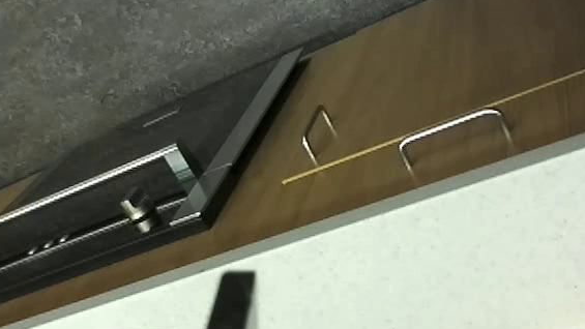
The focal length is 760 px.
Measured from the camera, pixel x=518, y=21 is 107.0cm away.
